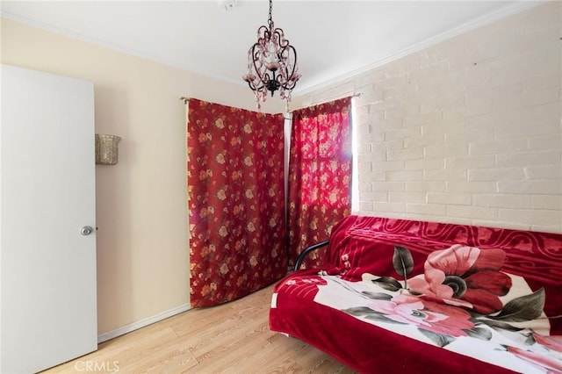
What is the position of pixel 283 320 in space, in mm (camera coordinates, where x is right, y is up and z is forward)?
(15, -914, 1557)

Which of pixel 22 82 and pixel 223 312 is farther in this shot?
pixel 223 312

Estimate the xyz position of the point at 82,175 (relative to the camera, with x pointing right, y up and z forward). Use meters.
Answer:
(-1.41, 0.08, 1.61)

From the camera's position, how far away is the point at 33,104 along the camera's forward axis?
1.46m

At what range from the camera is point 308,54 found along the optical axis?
2.06 metres

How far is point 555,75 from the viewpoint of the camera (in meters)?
1.37

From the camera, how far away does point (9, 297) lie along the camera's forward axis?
4.51 feet

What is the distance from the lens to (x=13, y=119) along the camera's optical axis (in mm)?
1399

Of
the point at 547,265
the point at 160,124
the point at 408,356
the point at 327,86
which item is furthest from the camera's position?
the point at 327,86

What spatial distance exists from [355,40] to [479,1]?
2.54 feet

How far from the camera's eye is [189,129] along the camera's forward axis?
207 cm

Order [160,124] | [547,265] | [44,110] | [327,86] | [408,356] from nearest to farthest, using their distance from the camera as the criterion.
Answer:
[408,356]
[547,265]
[44,110]
[160,124]
[327,86]

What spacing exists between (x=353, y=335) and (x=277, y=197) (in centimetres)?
172

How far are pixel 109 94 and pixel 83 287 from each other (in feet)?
4.79

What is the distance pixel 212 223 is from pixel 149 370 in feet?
3.70

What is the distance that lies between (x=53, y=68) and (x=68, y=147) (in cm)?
58

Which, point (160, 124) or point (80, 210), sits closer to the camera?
point (80, 210)

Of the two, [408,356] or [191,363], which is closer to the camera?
[408,356]

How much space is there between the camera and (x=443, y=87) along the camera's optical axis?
1.77 meters

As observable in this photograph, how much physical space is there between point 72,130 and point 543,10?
10.4ft

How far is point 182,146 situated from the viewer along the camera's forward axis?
2162mm

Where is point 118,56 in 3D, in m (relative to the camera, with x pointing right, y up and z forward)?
(-1.33, 1.06, 1.84)

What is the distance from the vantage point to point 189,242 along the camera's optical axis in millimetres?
2160
